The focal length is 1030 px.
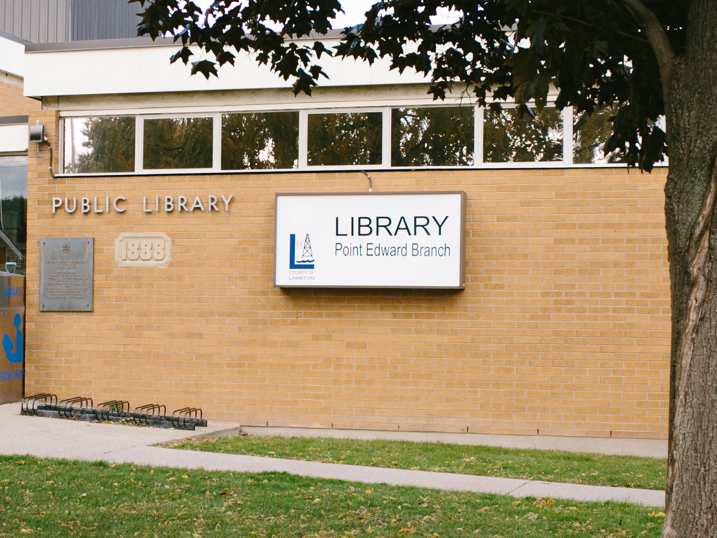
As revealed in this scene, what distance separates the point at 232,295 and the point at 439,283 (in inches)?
107

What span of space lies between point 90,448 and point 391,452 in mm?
3210

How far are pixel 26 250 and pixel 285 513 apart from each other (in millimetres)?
8156

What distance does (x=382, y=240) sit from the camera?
1293 centimetres

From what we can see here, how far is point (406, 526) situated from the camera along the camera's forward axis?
701 cm

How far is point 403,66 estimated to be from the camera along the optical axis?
20.1ft

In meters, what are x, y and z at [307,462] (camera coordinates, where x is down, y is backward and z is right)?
(1.86, -9.81, -0.49)

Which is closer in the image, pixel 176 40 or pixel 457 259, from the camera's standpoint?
pixel 176 40

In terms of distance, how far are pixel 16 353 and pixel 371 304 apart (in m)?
4.91

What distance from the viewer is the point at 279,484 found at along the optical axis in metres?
8.37

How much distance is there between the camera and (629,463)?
11.0m

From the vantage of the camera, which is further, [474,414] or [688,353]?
[474,414]

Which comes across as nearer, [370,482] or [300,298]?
[370,482]

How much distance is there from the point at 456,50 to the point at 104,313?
8872 mm

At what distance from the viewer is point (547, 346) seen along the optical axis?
12780mm

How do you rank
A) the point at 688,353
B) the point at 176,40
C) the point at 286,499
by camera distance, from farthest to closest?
the point at 286,499, the point at 176,40, the point at 688,353

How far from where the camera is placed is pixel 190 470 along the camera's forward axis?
886cm

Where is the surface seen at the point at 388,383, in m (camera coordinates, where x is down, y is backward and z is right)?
(1.46, -13.08, 0.37)

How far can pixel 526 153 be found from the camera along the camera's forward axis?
13.0m

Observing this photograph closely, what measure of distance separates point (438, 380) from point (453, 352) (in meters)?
0.40

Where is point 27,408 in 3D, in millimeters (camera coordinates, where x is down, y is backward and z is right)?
(1766, -12714, -4195)

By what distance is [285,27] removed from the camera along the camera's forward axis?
5868 millimetres

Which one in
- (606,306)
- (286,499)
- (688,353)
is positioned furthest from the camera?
(606,306)
